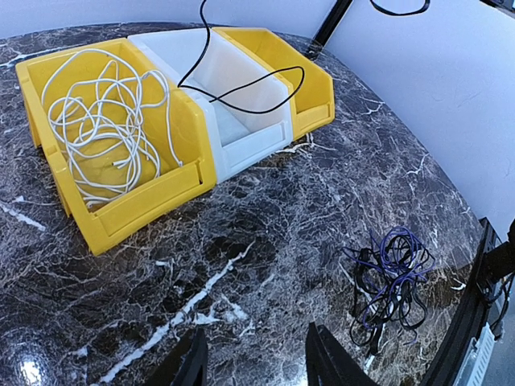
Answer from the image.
1. How far do the fingertips need to slide left or right to match up with the white bin near x=178, y=50?
(a) right 9.3 centimetres
(b) left 9.3 centimetres
b
2. Distance of the yellow bin near x=105, y=225 from the gripper fingertips?
(a) 31.9 centimetres
(b) 13.0 centimetres
(c) 20.4 centimetres
(d) 49.9 centimetres
b
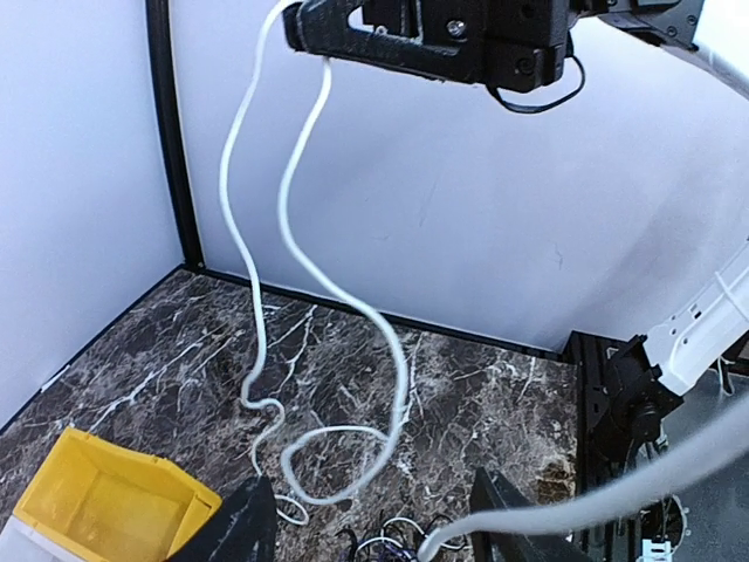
3. How far do the fingertips need to slide left or right to match up with the yellow bin near x=112, y=504?
(a) right 27.8 centimetres
(b) left 27.8 centimetres
b
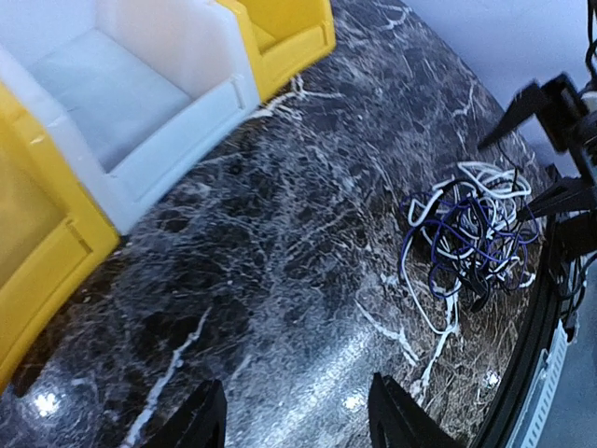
4. How far do the fingertips need to slide left or right to match up with the white bin near x=135, y=84?
(a) left 11.7 centimetres
(b) right 11.7 centimetres
a
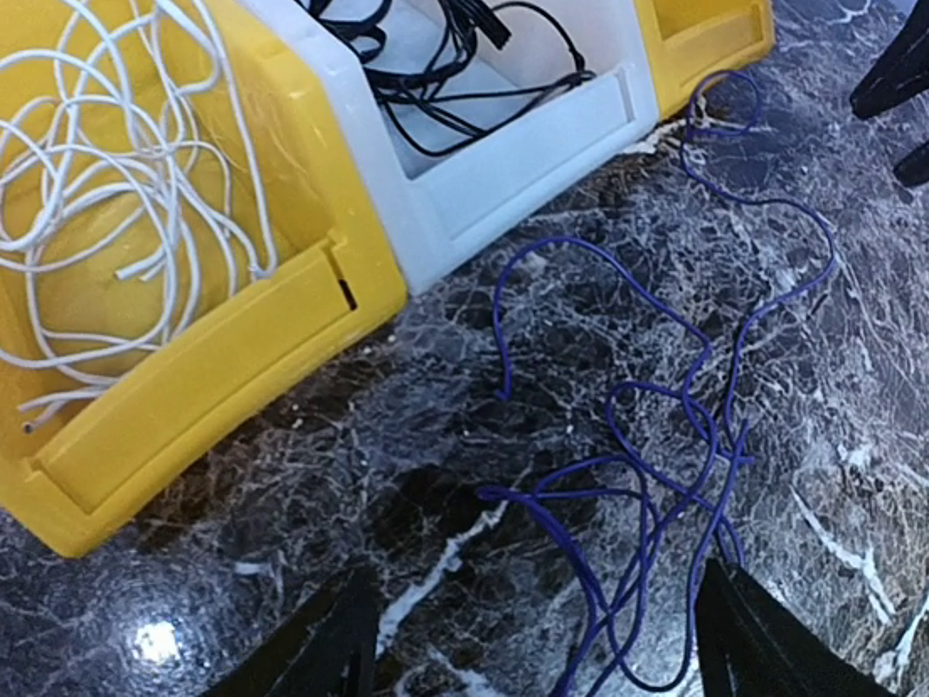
5. How far do the fingertips need to slide left or right to match up with the yellow bin near x=76, y=478?
(a) left 10.7 centimetres
(b) right 10.7 centimetres
a
